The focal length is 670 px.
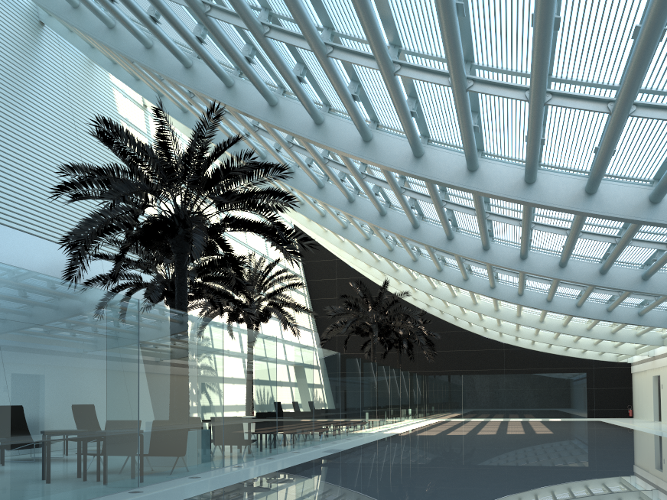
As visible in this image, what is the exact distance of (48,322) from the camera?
7533 millimetres

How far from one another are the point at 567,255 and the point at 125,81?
13766mm

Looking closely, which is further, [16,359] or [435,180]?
[435,180]

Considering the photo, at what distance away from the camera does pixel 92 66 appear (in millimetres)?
24844

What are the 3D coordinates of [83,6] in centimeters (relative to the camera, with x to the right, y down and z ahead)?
(-491, -469, 1425)

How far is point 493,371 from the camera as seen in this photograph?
40.3 meters

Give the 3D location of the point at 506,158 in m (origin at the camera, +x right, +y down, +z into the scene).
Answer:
(2.87, -1.47, 11.52)

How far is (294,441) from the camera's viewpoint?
15429 millimetres

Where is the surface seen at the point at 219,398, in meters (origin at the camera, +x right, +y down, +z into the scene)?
(-2.04, 2.62, 11.62)

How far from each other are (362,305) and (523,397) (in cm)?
1363

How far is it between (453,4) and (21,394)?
5900mm

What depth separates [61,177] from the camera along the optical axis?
20.5 metres

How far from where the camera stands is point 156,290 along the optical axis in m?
19.0

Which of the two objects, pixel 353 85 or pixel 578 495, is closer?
pixel 578 495

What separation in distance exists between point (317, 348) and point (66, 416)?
1058cm

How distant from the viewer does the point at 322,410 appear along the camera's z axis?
17.9 m

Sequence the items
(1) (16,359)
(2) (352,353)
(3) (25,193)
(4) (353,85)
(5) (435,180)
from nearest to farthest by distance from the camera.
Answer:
(1) (16,359) < (4) (353,85) < (5) (435,180) < (3) (25,193) < (2) (352,353)

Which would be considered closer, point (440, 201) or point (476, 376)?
point (440, 201)

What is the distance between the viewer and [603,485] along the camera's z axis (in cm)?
896

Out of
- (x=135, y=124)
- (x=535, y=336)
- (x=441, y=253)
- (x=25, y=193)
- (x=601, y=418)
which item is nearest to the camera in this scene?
(x=25, y=193)

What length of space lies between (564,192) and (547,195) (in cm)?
26

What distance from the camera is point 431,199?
48.7 ft

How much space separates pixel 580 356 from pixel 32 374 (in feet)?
120
